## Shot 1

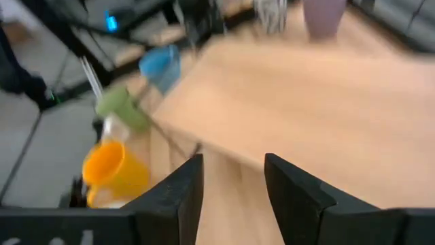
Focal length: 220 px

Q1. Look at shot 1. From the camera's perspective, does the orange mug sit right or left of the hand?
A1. left

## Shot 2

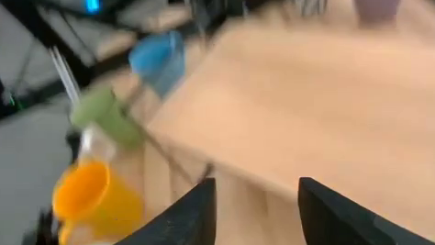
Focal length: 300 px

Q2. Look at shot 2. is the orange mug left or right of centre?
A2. left

